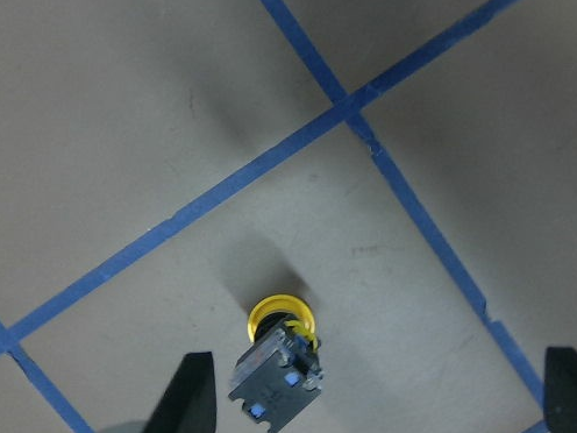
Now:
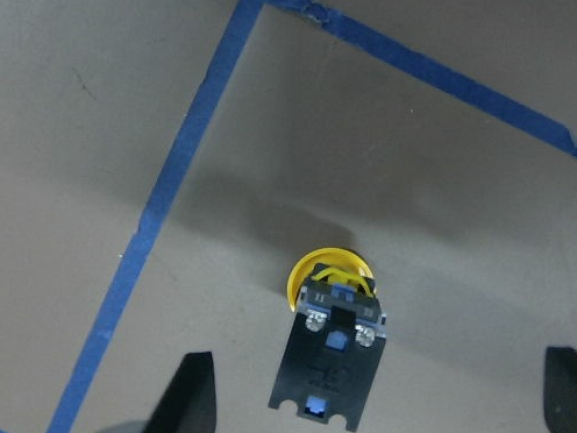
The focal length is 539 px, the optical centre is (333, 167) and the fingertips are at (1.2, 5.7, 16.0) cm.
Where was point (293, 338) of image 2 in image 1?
[266, 365]
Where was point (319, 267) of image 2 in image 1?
[289, 316]
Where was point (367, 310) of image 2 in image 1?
[313, 364]
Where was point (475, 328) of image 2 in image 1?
[360, 397]
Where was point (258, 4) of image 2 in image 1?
[339, 119]
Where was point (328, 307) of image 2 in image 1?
[293, 353]
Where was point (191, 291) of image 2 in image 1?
[184, 277]
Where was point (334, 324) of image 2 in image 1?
[294, 368]
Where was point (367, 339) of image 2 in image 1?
[309, 385]
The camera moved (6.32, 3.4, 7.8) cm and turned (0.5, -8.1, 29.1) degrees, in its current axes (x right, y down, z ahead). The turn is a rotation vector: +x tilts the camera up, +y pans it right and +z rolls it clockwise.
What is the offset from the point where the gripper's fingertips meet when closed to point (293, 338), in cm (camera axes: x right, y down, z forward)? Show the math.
In image 1: (266, 365)
Lens distortion: small
Corrected for the turn = (266, 365) rotated by (-0.5, 8.1, -29.1) degrees = (446, 360)
Shift in x = 446 − 293 = 153 px
Pixels from centre = 446 − 333 = 113 px
Depth = (focal length × move right − pixels from centre × move ahead) / shift = (539 × 6.32 − 113 × 7.8) / 153 = (3406.48 − 881.4) / 153 = 2525.08 / 153 = 16.5 cm
Right of the camera = (x − centre x) × depth / focal length = (293 − 333) × 16.5 / 539 = -1.2 cm
Down from the camera = (y − centre y) × depth / focal length = (338 − 167) × 16.5 / 539 = 5.2 cm
Offset = (right, down, depth) − fingertips = (-1.2, 5.2, 16.5) − (1.2, 5.7, 16.0) = (-2.4, -0.5, 0.5) cm
Is that point where the fingertips would close? maybe
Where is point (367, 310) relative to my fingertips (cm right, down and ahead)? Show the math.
In image 1: (313, 364)
Lens distortion: small
Corrected for the turn = (313, 364) rotated by (-0.5, 8.1, -29.1) degrees = (488, 338)
Shift in x = 488 − 367 = 121 px
Pixels from centre = 488 − 333 = 155 px
Depth = (focal length × move right − pixels from centre × move ahead) / shift = (539 × 6.32 − 155 × 7.8) / 121 = (3406.48 − 1209) / 121 = 2197.48 / 121 = 18.2 cm
Right of the camera = (x − centre x) × depth / focal length = (367 − 333) × 18.2 / 539 = 1.1 cm
Down from the camera = (y − centre y) × depth / focal length = (310 − 167) × 18.2 / 539 = 4.8 cm
Offset = (right, down, depth) − fingertips = (1.1, 4.8, 18.2) − (1.2, 5.7, 16.0) = (-0.1, -0.9, 2.2) cm
Is that point where the fingertips would close? no
